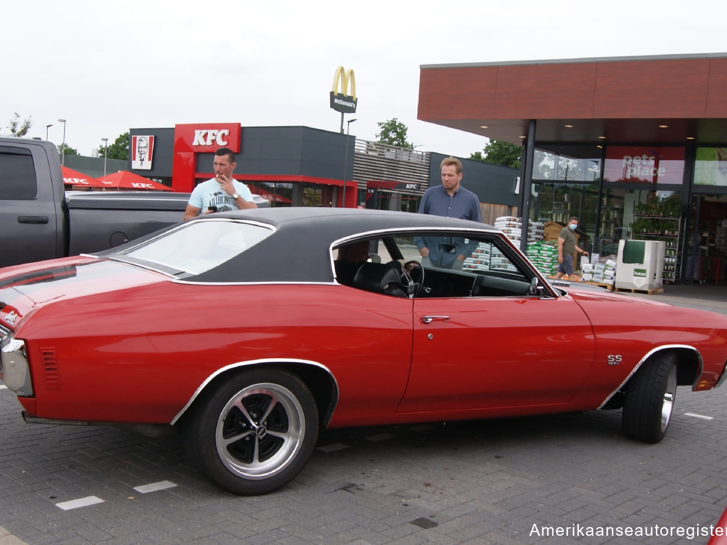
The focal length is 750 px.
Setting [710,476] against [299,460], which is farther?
[710,476]

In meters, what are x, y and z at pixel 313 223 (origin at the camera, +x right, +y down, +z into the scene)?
(-0.27, -0.26, 4.05)

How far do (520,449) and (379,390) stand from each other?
1299mm

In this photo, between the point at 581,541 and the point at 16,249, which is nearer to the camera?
the point at 581,541

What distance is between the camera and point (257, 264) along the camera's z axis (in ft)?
12.4

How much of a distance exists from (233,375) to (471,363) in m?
1.39

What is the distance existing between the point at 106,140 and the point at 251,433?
6475cm

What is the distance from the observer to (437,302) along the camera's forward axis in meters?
4.21

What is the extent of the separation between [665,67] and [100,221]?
1251 centimetres

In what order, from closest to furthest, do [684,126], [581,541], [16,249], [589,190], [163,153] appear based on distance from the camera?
[581,541] < [16,249] < [684,126] < [589,190] < [163,153]

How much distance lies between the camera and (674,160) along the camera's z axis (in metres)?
19.4

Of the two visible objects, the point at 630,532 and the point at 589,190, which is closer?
the point at 630,532

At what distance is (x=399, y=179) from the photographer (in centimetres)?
4788

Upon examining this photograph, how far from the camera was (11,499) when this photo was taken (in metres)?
3.42

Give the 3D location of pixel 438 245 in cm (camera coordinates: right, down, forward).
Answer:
(46, -17, 461)

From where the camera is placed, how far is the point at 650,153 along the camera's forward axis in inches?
774

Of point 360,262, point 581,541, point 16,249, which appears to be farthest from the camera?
point 16,249

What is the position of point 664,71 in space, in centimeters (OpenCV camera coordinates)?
(614, -409, 1543)

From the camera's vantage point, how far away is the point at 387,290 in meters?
4.10

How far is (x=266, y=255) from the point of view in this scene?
12.6 ft

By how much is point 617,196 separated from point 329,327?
17.8 meters

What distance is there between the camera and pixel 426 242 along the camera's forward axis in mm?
4604

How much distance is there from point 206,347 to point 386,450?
5.36 ft
